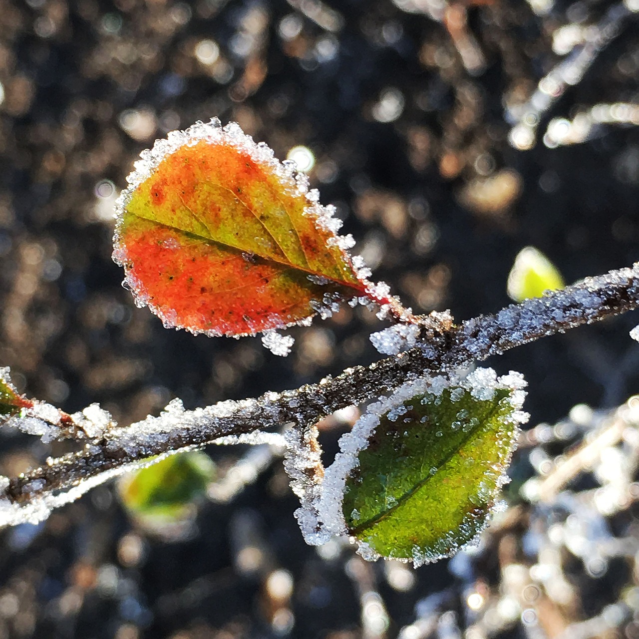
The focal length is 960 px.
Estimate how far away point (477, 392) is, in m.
0.06
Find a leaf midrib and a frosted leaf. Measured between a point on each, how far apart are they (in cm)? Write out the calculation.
Leaf midrib: pixel (264, 257), depth ~ 6.5 cm
Frosted leaf: pixel (232, 230), depth ~ 6.4 cm
Offset across the image ~ 0.3 cm
Depth offset = 6.5 - 6.4 = 0.1 cm
Distance = sqrt(offset across the image**2 + depth offset**2) = sqrt(0.3**2 + 0.1**2) = 0.3 cm
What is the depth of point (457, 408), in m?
0.06
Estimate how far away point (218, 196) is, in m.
0.06
